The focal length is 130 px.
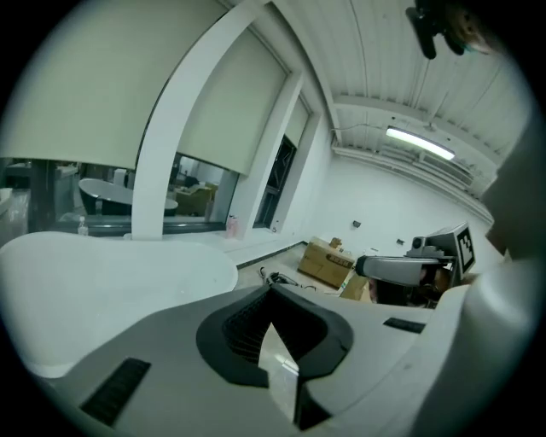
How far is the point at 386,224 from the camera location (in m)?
2.51

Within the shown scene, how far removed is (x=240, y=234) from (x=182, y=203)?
2.234 ft

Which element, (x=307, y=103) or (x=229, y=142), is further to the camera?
(x=307, y=103)

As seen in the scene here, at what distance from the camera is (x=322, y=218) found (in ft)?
10.49

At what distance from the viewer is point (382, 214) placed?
8.363 ft

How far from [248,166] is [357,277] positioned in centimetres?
169.1

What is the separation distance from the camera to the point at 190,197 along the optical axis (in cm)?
114.4

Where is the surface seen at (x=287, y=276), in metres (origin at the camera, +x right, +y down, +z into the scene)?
(0.194, 0.763, 1.637)

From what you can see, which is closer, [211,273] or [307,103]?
[211,273]

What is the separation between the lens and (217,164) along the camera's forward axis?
1018 mm

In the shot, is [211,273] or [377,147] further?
[377,147]

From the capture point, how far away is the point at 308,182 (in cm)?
227.9

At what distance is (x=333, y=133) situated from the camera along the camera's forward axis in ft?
7.94

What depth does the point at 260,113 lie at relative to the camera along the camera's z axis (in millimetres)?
1110

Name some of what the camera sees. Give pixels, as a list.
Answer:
- tub (110,282)

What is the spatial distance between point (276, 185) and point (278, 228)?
71.0 centimetres

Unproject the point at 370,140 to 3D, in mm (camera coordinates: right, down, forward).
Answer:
(2178, -1785, 2221)

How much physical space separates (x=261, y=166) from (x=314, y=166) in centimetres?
136.6
